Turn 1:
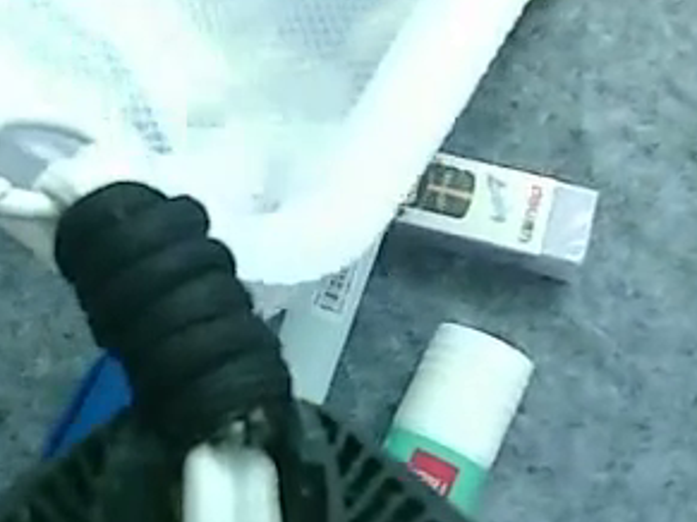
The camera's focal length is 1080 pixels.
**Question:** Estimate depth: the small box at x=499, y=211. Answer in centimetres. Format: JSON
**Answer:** {"result_cm": 20.8}

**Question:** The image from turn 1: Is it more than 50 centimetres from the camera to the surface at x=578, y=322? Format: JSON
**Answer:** {"result": false}

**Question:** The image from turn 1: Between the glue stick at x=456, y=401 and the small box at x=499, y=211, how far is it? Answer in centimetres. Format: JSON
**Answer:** {"result_cm": 3.8}

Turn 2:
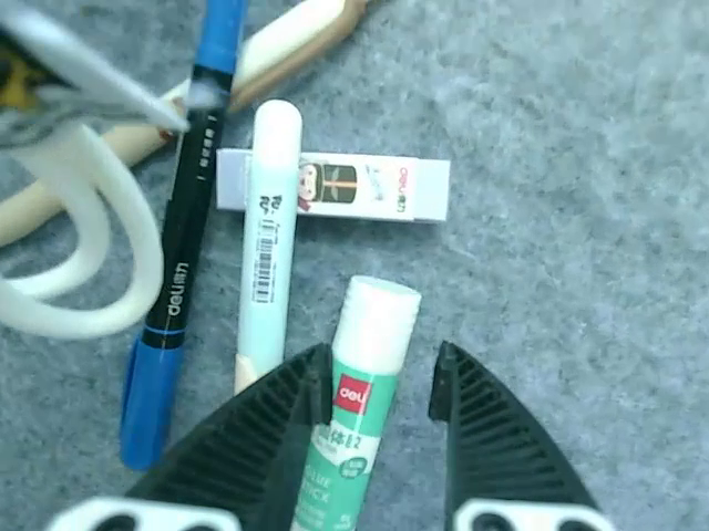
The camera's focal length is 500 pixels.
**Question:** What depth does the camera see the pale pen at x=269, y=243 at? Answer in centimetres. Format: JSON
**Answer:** {"result_cm": 12.0}

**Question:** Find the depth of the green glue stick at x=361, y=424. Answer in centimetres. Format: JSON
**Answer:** {"result_cm": 13.0}

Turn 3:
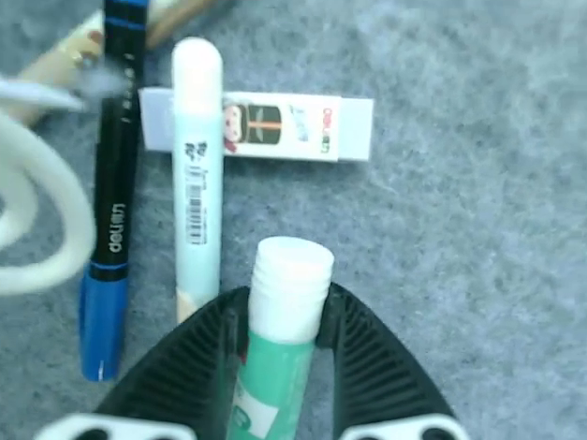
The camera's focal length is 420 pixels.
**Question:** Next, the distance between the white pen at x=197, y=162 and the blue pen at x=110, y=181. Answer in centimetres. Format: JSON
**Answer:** {"result_cm": 3.0}

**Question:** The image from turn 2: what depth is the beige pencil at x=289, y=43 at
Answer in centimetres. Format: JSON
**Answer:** {"result_cm": 13.1}

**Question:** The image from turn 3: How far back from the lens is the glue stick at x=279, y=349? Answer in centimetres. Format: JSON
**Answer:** {"result_cm": 11.3}

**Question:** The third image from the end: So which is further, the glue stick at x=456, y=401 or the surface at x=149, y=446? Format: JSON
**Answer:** {"result": "glue stick at x=456, y=401"}

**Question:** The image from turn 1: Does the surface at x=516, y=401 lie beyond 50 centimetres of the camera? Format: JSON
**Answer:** {"result": false}

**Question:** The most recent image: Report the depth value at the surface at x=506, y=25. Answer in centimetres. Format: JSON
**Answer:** {"result_cm": 11.2}

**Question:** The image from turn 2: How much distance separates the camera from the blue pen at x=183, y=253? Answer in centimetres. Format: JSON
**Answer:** {"result_cm": 13.3}

